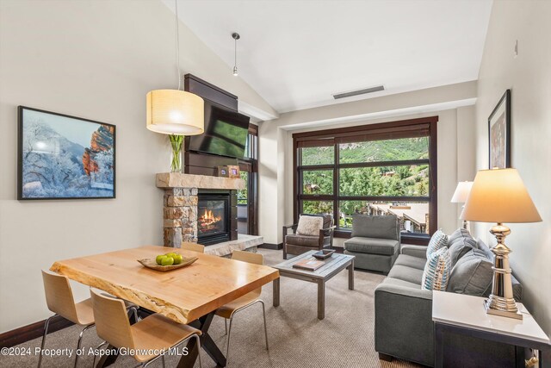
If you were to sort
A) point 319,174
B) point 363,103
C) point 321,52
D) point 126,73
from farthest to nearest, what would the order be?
point 319,174, point 363,103, point 321,52, point 126,73

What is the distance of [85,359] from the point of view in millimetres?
2201

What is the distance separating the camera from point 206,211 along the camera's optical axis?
4.51 meters

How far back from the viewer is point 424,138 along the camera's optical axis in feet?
17.1

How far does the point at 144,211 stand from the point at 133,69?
1.78m

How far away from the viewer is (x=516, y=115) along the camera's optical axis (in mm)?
2229

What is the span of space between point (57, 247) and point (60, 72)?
1731 millimetres

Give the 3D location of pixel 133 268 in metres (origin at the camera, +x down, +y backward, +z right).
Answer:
(0.62, -2.05, -1.04)

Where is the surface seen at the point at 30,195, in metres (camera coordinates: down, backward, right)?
(0.10, -2.56, -2.24)

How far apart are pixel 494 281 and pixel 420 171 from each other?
12.8ft

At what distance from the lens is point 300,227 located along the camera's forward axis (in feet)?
18.3

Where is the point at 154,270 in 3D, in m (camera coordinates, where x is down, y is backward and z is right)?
(0.62, -2.00, -0.86)

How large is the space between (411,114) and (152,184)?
4.66m

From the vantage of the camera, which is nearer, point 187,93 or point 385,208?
point 187,93

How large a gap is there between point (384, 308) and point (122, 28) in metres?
4.07

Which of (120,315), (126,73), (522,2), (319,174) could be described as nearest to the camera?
(120,315)

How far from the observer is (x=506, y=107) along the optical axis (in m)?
2.43

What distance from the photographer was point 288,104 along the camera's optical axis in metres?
5.86

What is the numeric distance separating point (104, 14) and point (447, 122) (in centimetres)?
538

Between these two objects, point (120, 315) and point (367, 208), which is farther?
point (367, 208)

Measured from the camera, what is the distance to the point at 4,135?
2.43 meters

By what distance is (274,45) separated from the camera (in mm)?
4141

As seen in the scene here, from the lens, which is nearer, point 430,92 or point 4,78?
point 4,78
